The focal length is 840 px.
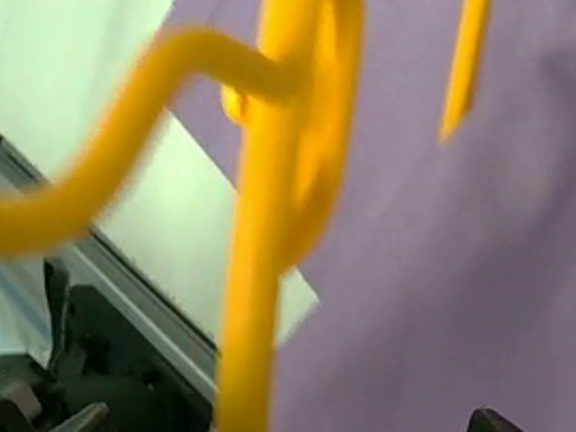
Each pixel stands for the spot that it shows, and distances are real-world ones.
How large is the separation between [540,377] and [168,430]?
0.21m

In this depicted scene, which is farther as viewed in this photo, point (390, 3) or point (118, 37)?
point (118, 37)

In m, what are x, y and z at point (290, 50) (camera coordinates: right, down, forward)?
(0.000, -0.024, 0.127)

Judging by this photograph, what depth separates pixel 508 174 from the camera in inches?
9.73

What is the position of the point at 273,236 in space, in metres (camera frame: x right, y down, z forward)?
(-0.002, 0.003, 0.132)

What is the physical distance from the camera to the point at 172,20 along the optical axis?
0.36m

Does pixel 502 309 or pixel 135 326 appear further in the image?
pixel 135 326

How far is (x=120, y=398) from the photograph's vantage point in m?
0.38

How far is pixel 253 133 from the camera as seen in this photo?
130mm

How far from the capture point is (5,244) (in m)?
0.09

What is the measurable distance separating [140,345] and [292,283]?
110mm

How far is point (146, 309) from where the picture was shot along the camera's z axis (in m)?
0.43

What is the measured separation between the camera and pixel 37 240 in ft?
0.29

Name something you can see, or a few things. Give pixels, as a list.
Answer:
- hanger stem [260,356]

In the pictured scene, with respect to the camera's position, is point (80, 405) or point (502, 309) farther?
point (80, 405)

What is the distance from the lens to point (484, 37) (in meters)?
0.27

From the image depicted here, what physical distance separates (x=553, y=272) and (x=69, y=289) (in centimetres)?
31.4

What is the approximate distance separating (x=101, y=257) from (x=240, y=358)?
354 mm
